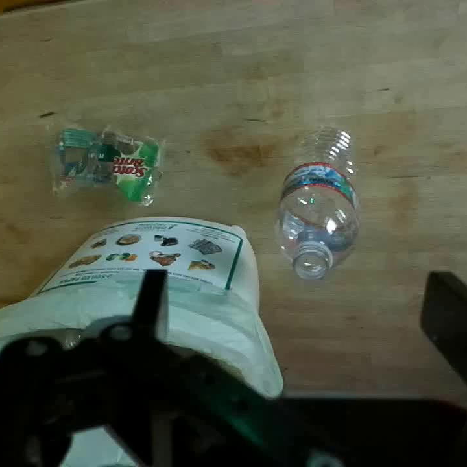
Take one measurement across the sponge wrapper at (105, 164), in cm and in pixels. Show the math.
Physical size ~ 12.2 cm
Edge pixels: (54, 157), (158, 172)
Size in pixels = sqrt((158 - 54)**2 + (172 - 157)**2) = 105 px
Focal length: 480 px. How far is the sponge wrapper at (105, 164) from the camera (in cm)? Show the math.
Depth = focal length * physical size / size in pixels = 480 * 12.2 / 105 = 55.8 cm
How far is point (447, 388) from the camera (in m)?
0.627
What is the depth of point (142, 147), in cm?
51.6
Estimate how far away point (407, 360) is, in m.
0.615
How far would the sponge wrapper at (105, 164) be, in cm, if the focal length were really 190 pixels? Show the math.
Depth = focal length * physical size / size in pixels = 190 * 12.2 / 105 = 22.1 cm
